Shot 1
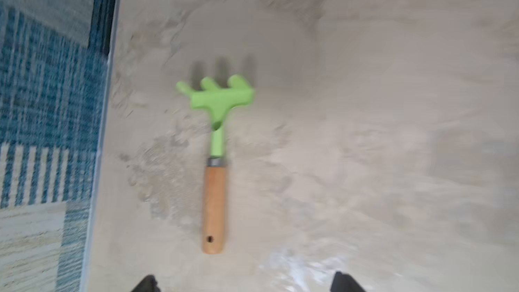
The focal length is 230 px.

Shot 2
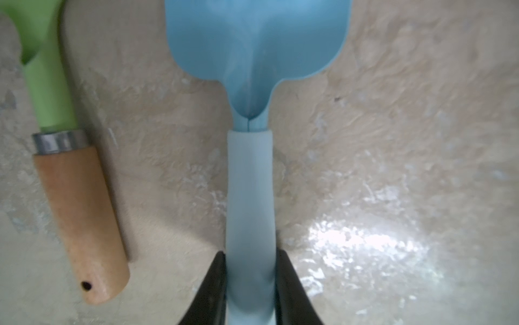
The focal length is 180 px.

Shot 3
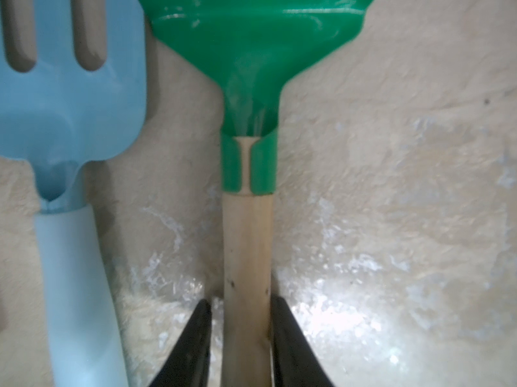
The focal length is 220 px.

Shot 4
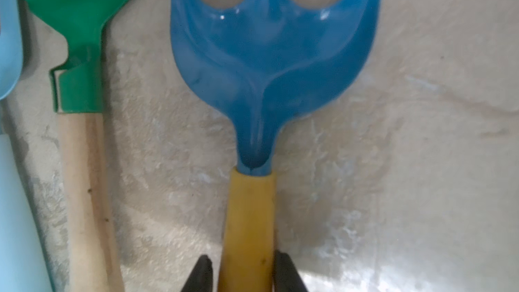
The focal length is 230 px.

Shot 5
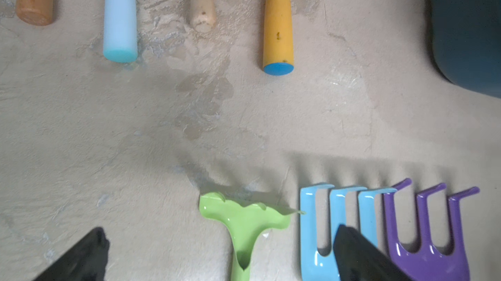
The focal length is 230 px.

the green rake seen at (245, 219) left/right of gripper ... right
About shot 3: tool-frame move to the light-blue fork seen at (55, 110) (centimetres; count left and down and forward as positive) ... 6.9, -7.6, 2.1
